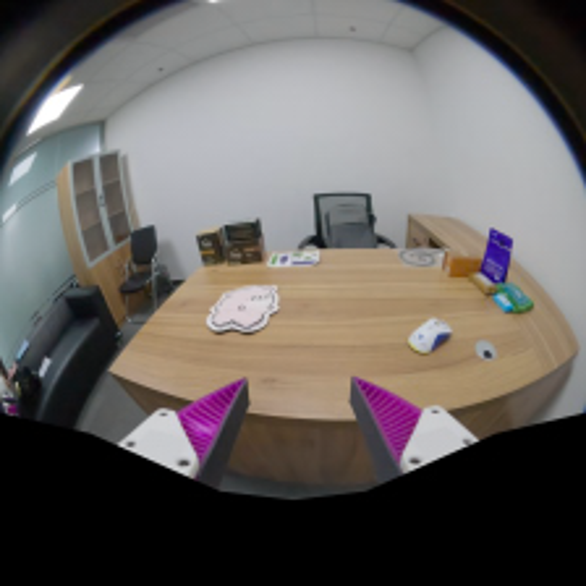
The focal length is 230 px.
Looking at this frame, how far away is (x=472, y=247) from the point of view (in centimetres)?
88.9

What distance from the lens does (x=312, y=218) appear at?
77.54 inches

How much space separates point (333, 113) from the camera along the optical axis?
1441 mm

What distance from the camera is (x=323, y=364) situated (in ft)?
1.415

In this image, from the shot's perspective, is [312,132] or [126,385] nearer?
[126,385]

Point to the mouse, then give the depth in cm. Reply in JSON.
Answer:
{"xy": [430, 333], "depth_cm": 41.6}

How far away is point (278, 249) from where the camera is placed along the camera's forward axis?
7.100 ft

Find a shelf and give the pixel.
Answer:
(100, 202)

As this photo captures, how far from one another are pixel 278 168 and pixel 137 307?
6.920 feet

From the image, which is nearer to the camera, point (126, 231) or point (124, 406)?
point (124, 406)

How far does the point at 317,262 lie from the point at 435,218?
1.190 metres

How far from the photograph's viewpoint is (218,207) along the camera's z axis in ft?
6.609

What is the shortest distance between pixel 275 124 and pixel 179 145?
98.3cm

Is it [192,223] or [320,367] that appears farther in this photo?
[192,223]

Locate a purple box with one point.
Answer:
[498,255]

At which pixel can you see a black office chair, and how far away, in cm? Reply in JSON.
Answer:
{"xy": [346, 221], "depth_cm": 143.2}

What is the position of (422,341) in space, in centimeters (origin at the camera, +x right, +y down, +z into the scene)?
(26.9, 10.2, 41.6)

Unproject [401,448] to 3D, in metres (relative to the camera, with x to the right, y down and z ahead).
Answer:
(0.046, 0.067, 0.071)

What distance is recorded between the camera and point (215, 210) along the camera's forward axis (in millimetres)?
2031

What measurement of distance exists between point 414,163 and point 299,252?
152.2 cm

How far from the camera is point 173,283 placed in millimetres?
2526

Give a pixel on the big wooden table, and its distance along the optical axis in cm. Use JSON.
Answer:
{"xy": [328, 354], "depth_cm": 45.5}
